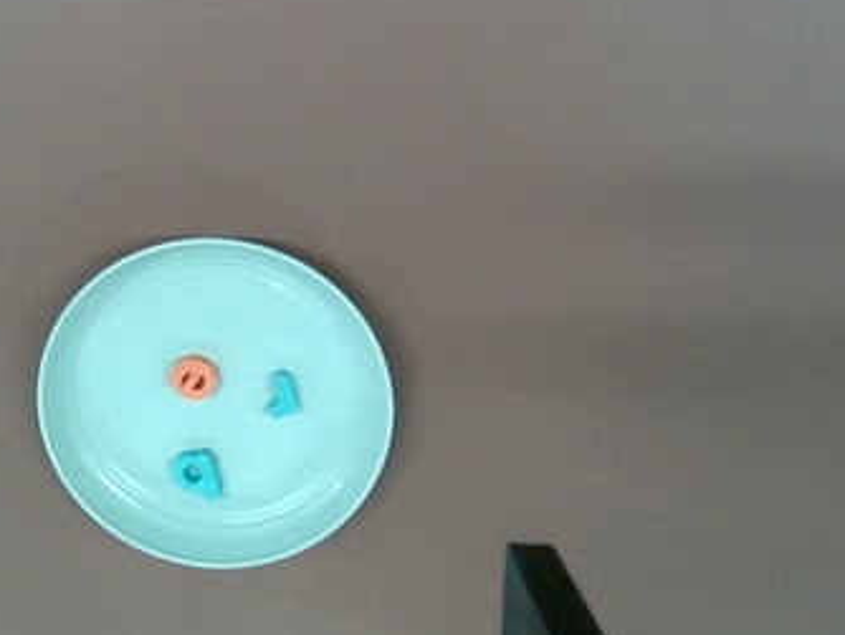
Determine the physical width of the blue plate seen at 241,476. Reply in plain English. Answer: 199 millimetres
